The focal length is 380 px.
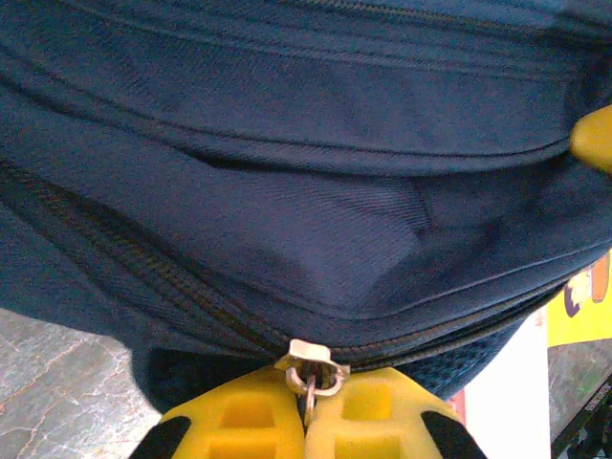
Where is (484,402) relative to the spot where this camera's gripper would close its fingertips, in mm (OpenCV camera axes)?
(123, 82, 159)

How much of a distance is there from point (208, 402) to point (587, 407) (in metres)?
0.455

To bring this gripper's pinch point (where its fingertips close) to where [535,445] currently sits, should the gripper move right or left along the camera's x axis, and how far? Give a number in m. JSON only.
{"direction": "right", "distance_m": 0.176}

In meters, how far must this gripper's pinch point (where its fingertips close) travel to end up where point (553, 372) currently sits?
0.348

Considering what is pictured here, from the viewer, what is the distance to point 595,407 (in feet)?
1.225

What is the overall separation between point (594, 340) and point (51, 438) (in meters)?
0.452

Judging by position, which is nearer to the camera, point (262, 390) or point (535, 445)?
point (262, 390)

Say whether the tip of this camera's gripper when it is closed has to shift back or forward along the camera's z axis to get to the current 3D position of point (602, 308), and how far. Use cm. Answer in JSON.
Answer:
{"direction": "forward", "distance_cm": 25.5}

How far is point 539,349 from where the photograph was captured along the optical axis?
0.275 metres

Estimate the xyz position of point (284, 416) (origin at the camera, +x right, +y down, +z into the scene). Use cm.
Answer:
(-0.3, 3.3, 6.6)

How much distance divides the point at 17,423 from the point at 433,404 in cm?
16.9

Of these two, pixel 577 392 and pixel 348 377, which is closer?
pixel 348 377

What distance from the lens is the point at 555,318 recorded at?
11.99 inches

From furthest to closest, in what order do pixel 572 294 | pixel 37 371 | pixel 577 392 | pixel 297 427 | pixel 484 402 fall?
pixel 577 392
pixel 572 294
pixel 484 402
pixel 37 371
pixel 297 427

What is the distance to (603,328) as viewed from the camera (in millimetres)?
353

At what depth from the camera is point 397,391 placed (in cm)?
7.0

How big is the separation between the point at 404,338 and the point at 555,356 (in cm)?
34.4

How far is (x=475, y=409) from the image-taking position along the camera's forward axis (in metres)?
0.249

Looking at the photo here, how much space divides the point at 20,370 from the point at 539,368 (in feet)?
1.050

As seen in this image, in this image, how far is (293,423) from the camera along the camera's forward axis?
2.50 inches

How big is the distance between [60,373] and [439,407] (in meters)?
0.158

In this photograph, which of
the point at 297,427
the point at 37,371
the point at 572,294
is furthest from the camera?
the point at 572,294

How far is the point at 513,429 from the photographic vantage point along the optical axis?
0.271 m

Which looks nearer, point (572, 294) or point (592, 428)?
point (572, 294)

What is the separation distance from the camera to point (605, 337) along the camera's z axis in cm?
35.5

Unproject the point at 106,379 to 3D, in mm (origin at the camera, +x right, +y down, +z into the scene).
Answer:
(-86, 66, 165)

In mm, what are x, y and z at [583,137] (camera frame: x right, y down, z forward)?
(101, -33, 133)
